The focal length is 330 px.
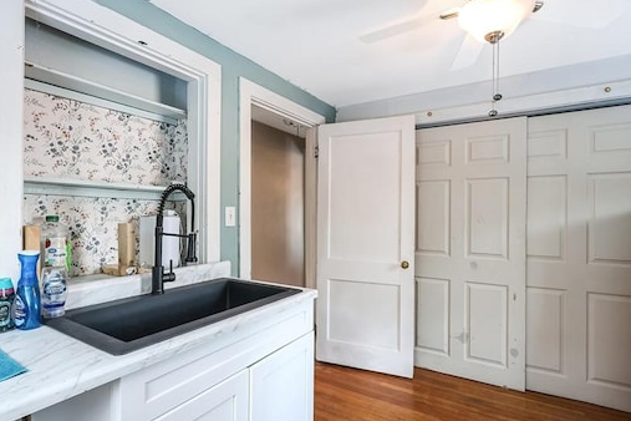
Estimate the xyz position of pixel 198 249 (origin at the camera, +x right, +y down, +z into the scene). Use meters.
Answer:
(-0.61, 0.20, 1.72)

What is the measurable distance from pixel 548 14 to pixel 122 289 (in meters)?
2.16

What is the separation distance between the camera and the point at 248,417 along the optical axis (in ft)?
3.95

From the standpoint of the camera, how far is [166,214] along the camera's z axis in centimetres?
159

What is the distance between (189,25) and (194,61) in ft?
0.58

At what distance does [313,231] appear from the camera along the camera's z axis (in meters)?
2.82

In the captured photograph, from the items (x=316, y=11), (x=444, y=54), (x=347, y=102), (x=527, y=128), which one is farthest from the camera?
(x=347, y=102)

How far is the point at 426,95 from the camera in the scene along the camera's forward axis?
248 cm

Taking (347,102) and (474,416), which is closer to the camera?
(474,416)

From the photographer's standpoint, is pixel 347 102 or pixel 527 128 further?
pixel 347 102

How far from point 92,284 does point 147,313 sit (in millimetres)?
229

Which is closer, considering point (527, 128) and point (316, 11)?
point (316, 11)

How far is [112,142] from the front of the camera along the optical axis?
5.14 feet

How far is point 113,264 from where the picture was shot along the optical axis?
5.11 feet

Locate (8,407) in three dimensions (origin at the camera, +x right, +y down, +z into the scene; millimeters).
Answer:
(-576, 369, 637)

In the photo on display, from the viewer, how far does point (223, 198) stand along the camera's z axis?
182cm

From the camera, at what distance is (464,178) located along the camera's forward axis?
240cm

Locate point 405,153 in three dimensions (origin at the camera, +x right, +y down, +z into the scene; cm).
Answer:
(66, -42, 236)

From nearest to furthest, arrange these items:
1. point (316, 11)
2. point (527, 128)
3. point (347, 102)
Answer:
point (316, 11) < point (527, 128) < point (347, 102)

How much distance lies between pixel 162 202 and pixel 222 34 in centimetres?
93

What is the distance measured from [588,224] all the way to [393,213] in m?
1.22

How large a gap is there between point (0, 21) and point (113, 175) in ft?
2.27

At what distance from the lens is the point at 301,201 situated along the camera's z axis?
3958 mm
